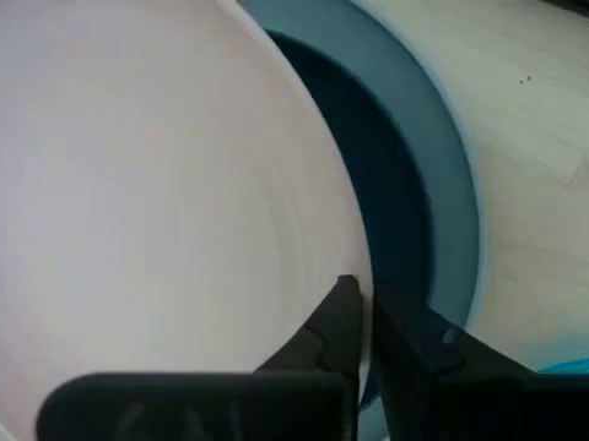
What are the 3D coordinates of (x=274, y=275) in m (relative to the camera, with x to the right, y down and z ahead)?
(-0.007, 0.018, 0.134)

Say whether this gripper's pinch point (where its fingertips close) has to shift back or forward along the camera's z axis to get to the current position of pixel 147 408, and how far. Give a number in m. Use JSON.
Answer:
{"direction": "back", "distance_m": 0.072}

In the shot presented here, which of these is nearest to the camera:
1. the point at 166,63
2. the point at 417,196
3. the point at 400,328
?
the point at 400,328

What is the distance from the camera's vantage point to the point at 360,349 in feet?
0.221

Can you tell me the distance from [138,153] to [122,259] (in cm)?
4.1

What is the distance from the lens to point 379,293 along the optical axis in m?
0.090

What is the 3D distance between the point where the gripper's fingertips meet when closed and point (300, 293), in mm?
28

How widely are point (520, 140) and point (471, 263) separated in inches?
2.24

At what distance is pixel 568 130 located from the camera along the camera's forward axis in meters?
0.154

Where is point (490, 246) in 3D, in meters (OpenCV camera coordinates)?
(0.087, 0.012, 0.170)

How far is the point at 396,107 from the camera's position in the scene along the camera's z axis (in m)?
0.172

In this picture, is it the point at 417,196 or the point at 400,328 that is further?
the point at 417,196

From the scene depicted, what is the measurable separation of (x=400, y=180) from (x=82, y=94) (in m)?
0.127

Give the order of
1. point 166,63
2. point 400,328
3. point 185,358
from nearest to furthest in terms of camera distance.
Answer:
point 400,328
point 166,63
point 185,358

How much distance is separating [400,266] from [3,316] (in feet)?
0.554

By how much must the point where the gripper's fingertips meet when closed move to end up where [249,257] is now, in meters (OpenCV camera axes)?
(-0.034, -0.007, 0.028)

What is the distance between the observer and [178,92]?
13.0cm

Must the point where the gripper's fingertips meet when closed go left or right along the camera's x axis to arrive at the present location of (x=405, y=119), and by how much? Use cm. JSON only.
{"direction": "right", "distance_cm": 3.0}

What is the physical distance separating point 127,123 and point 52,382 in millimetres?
112

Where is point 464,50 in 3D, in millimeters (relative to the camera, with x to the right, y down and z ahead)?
(73, -73, 165)

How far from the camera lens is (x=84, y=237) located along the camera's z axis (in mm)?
155

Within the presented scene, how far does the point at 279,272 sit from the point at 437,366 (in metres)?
0.080

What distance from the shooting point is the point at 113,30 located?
131 mm

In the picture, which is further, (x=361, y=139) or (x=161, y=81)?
(x=361, y=139)

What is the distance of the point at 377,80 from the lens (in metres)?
0.173

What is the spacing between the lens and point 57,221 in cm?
15.7

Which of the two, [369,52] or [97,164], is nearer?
[97,164]
